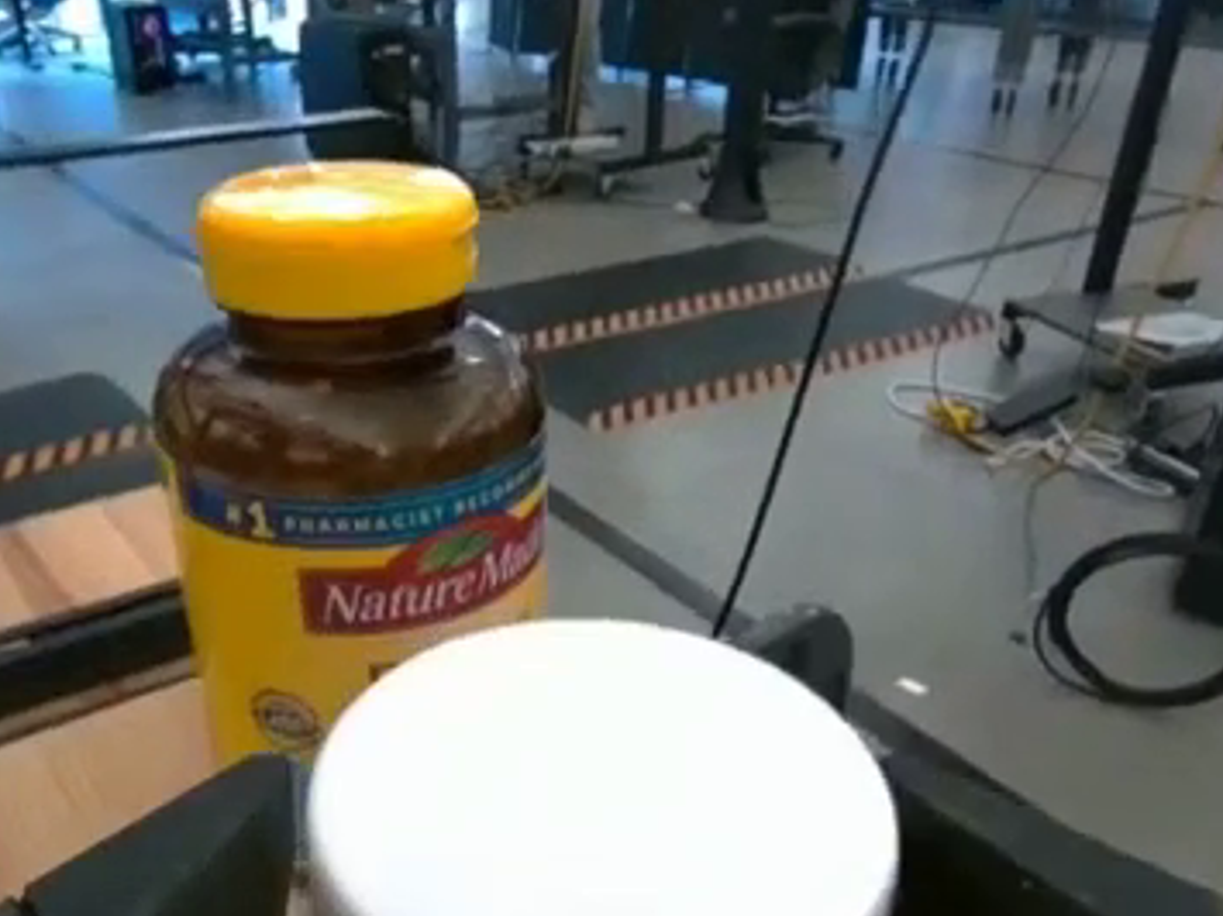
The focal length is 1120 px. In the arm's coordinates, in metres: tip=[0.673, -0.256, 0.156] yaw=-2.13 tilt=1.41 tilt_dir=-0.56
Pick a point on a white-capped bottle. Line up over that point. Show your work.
White-capped bottle: at (594, 883)
Spot straight below the gripper: (592, 794)
Gap right in the image ~ -0.002 m
Gap up in the image ~ -0.023 m
Image right, in the arm's axes = (cos(yaw), sin(yaw)) = (cos(-2.13), sin(-2.13)) = (-0.531, -0.848)
Image up, in the arm's axes = (-sin(yaw), cos(yaw)) = (0.848, -0.531)
Move = gap right * image right + gap up * image up = -0.002 * (-0.531, -0.848) + (-0.023) * (0.848, -0.531) = (-0.018, 0.014) m
New position = tip + move = (0.673, -0.256) + (-0.018, 0.014) = (0.655, -0.242) m
Length of the move = sqrt((-0.018)**2 + 0.014**2) = 0.023 m
Lined up before the move (within 0.02 m)? 0.023 >= 0.02, so no
